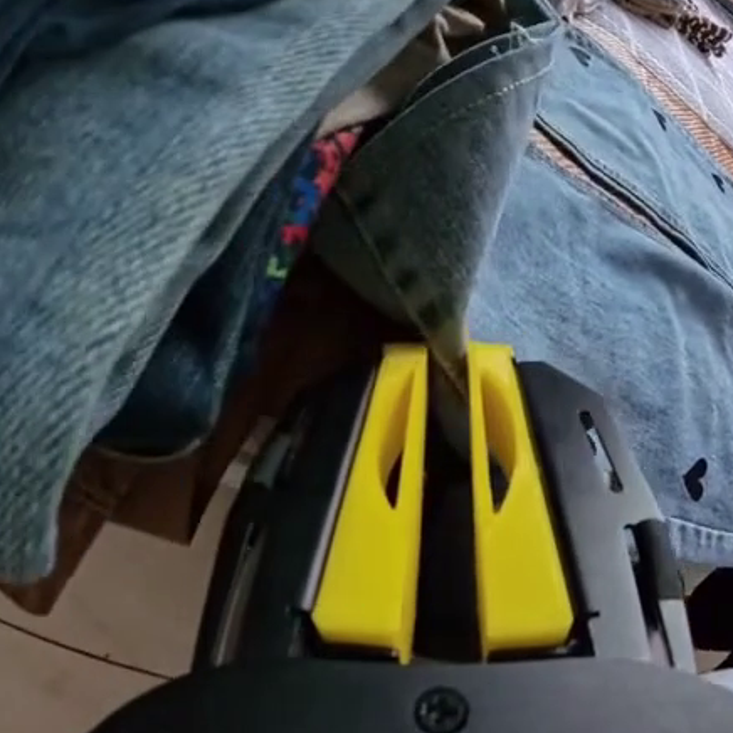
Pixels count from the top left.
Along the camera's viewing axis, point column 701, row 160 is 921 mm out.
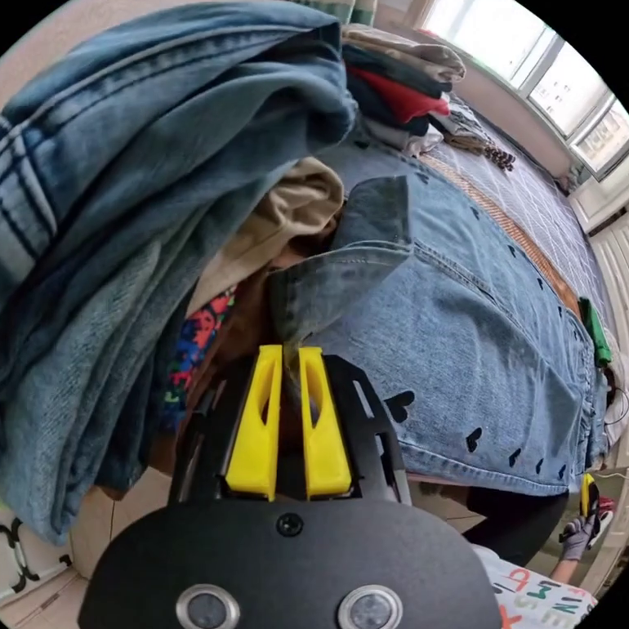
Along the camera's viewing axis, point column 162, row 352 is 199 mm out.
